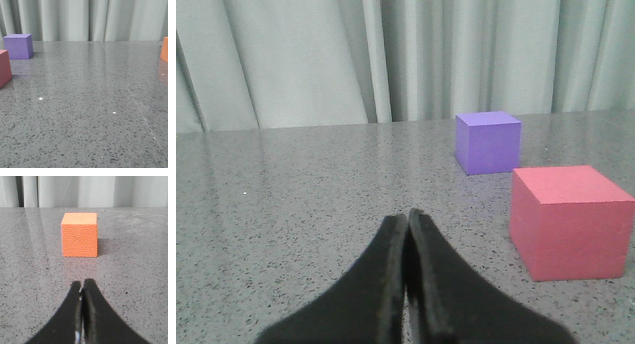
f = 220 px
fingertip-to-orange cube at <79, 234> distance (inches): 9.6
